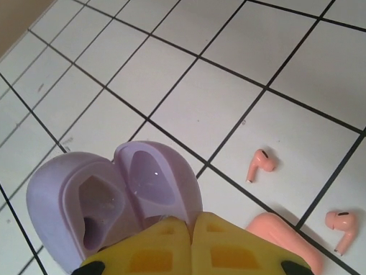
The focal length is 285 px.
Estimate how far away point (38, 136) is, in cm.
41.1
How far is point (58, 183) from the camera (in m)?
0.072
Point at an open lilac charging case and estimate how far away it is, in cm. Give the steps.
Location: (99, 196)
Endpoints: (34, 225), (190, 167)
Span in pixels = √((190 - 34)² + (225 - 167)²) = 166 px
Physical span ≈ 4.9 cm
Depth = focal length · physical span / span in pixels = 285 · 4.9 / 166 = 8.4 cm
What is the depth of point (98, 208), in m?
0.081
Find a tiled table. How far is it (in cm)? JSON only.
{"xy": [278, 37], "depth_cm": 31.8}
